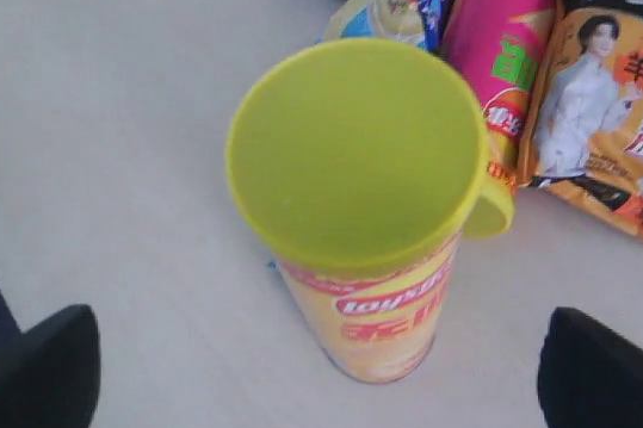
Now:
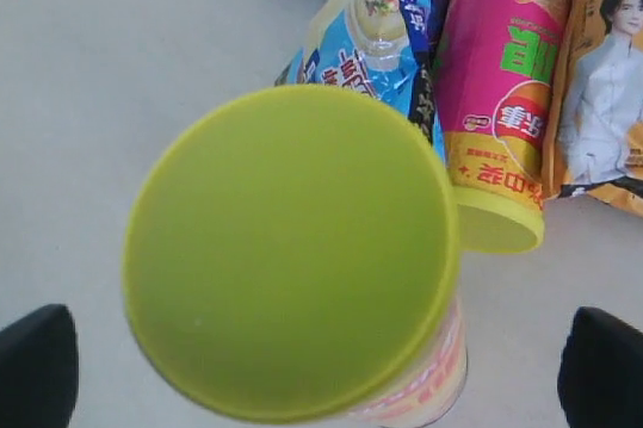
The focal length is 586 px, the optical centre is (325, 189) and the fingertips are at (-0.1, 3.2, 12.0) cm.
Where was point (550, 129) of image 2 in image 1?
[527, 129]
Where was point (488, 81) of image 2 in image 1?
[480, 84]
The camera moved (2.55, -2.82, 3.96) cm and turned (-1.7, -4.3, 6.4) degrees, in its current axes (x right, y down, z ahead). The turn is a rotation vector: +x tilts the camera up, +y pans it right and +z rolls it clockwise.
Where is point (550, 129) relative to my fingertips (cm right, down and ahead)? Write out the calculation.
Match in image 1: (527, 129)
Lens distortion: small
With the camera's turn undone = (527, 129) rotated by (1.7, 4.3, -6.4) degrees = (569, 84)
Shift in y = 84 − 129 = -45 px
Pixels from centre = 84 − 189 = -105 px
Depth = (focal length × move down − pixels from centre × move ahead) / shift = (586 × (-2.82) − (-105) × 3.96) / (-45) = (-1652.52 − (-415.8)) / (-45) = -1236.72 / (-45) = 27.5 cm
Right of the camera = (x − centre x) × depth / focal length = (550 − 325) × 27.5 / 586 = 10.6 cm
Down from the camera = (y − centre y) × depth / focal length = (129 − 189) × 27.5 / 586 = -2.8 cm
Offset = (right, down, depth) − fingertips = (10.6, -2.8, 27.5) − (-0.1, 3.2, 12.0) = (10.7, -6.0, 15.5) cm
Would the fingertips close on that exact spot? no
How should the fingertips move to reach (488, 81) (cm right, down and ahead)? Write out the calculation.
Match in image 1: (480, 84)
Lens distortion: small
With the camera's turn undone = (480, 84) rotated by (1.7, 4.3, -6.4) degrees = (515, 44)
Shift in y = 44 − 81 = -37 px
Pixels from centre = 44 − 189 = -145 px
Depth = (focal length × move down − pixels from centre × move ahead) / shift = (586 × (-2.82) − (-145) × 3.96) / (-37) = (-1652.52 − (-574.2)) / (-37) = -1078.32 / (-37) = 29.1 cm
Right of the camera = (x − centre x) × depth / focal length = (488 − 325) × 29.1 / 586 = 8.1 cm
Down from the camera = (y − centre y) × depth / focal length = (81 − 189) × 29.1 / 586 = -5.4 cm
Offset = (right, down, depth) − fingertips = (8.1, -5.4, 29.1) − (-0.1, 3.2, 12.0) = (8.2, -8.6, 17.1) cm
Would the fingertips close on that exact spot? no
